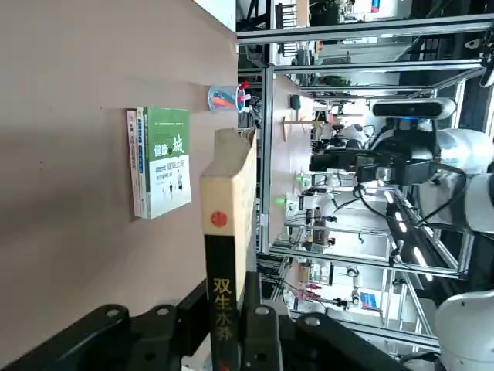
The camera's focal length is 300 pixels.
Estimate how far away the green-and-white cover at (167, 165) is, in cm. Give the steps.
Real span: about 23.4 cm
Edge pixels: (167, 108), (167, 211)
Span in the image = 211 - 108 = 103 px
Distance from the camera = focal length * real span / span in the image = 300 * 23.4 / 103 = 68.2 cm
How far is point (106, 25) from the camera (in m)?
0.538
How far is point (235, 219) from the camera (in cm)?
9.8
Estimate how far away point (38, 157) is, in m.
0.437
